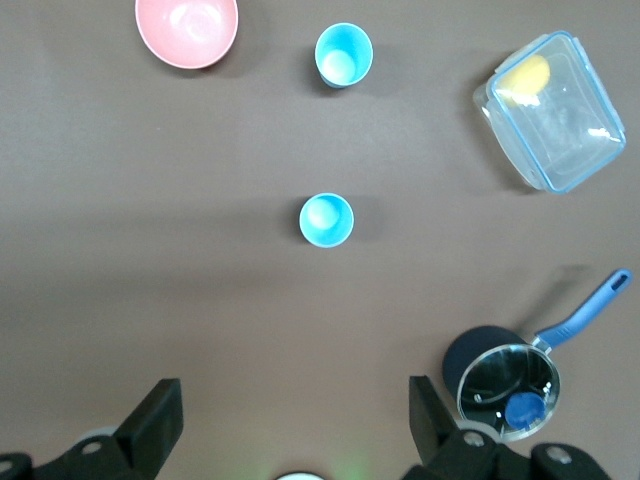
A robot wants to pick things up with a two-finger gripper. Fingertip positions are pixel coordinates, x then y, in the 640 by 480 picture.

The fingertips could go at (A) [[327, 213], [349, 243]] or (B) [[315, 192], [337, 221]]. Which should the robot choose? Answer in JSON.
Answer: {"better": "A", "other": "finger_hits_object"}

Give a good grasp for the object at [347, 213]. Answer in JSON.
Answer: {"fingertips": [[303, 238], [353, 208]]}

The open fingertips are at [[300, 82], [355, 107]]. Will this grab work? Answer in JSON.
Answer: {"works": false, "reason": "slips"}

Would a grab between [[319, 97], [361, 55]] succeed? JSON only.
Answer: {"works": false, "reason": "finger_hits_object"}

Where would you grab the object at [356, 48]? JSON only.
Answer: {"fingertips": [[316, 39], [373, 65]]}

